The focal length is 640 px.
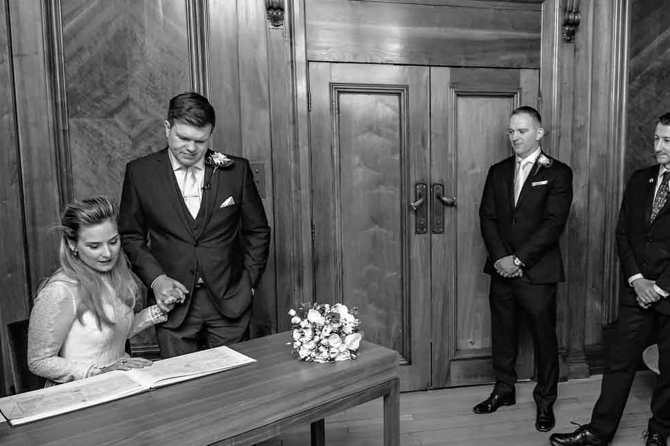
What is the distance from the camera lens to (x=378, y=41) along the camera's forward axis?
407 cm

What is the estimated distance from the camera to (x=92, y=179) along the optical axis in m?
3.96

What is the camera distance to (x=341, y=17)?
403 centimetres

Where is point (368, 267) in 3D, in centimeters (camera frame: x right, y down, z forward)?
(23, 29, 423)

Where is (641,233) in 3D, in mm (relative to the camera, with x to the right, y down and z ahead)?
(1671, 58, 3304)

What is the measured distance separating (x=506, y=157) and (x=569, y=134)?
1.52 ft

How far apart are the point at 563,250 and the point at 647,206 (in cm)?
102

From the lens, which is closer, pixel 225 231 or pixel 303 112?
pixel 225 231

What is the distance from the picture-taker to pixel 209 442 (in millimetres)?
1899

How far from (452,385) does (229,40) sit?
2629 millimetres

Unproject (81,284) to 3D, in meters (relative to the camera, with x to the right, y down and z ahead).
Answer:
(-0.92, 0.23, 2.53)

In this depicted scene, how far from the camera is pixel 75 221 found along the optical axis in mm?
2531

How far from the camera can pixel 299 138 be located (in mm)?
4047

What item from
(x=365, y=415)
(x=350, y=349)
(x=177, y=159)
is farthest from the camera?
(x=365, y=415)

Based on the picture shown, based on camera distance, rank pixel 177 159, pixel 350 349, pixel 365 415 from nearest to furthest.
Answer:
pixel 350 349, pixel 177 159, pixel 365 415

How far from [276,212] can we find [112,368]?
1.69m

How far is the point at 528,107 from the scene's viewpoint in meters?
3.87

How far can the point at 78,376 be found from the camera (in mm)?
2475

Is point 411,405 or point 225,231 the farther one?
point 411,405

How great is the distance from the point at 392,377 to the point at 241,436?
2.27 feet

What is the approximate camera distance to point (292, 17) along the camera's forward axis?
13.1 feet

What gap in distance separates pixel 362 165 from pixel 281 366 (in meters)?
2.00

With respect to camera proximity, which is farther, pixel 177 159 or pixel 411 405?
pixel 411 405
